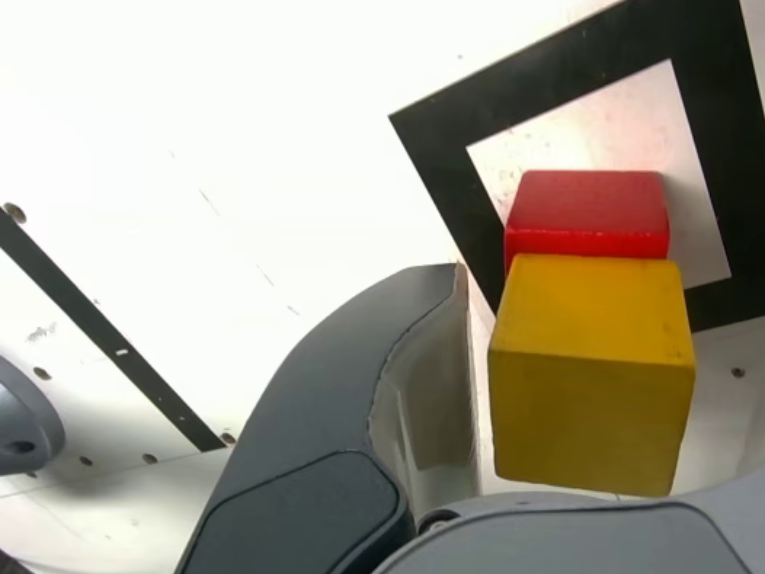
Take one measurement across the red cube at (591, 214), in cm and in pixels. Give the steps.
Actual size ≈ 4.1 cm
Edge pixels: (507, 221), (666, 209)
Size in the image = √((666 − 507)² + (221 − 209)²) = 159 px
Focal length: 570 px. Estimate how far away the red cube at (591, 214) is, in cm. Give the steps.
Depth = focal length × actual size / size in the image = 570 × 4.1 / 159 = 14.7 cm
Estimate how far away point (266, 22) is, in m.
0.165
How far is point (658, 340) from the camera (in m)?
0.110
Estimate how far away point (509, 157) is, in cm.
17.3
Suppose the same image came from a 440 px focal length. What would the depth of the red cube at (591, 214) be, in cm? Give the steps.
Depth = focal length × actual size / size in the image = 440 × 4.1 / 159 = 11.3 cm
